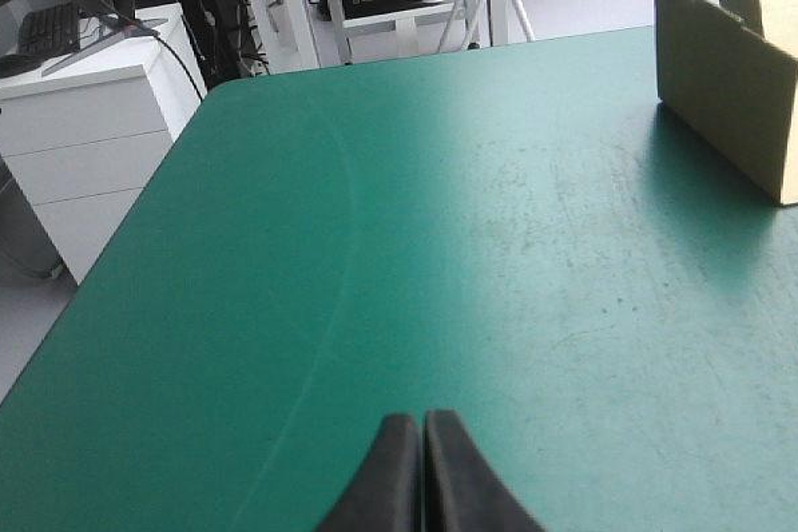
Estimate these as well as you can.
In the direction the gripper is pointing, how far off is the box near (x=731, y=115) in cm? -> around 37.7 centimetres
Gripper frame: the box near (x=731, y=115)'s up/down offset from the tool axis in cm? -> up 1.9 centimetres
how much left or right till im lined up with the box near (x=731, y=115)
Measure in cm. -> right 22.5 centimetres
